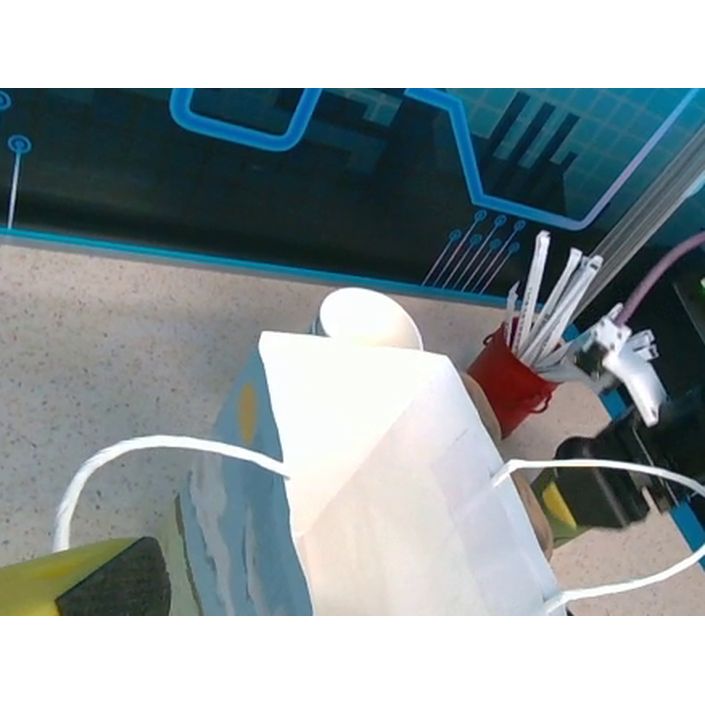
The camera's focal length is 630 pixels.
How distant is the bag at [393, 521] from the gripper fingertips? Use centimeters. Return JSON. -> {"value_cm": 29.8}
